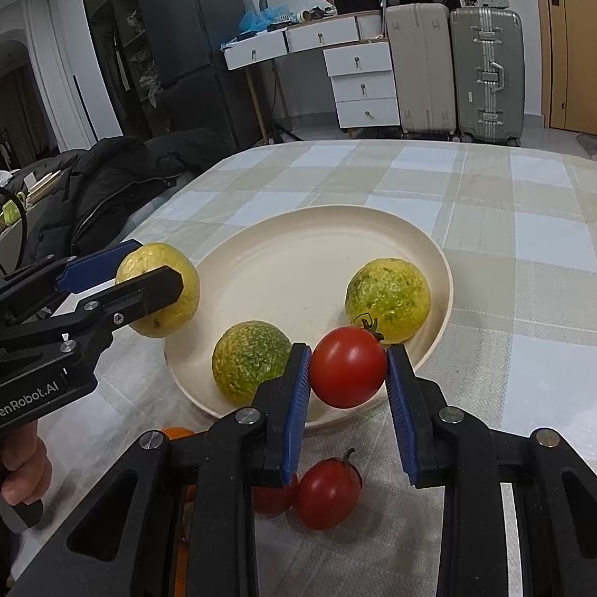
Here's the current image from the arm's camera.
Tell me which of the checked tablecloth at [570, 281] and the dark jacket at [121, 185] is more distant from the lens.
dark jacket
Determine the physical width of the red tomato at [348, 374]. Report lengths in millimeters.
28
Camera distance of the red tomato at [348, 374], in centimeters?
9.8
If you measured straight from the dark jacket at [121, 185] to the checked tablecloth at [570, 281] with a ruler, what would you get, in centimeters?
73.2
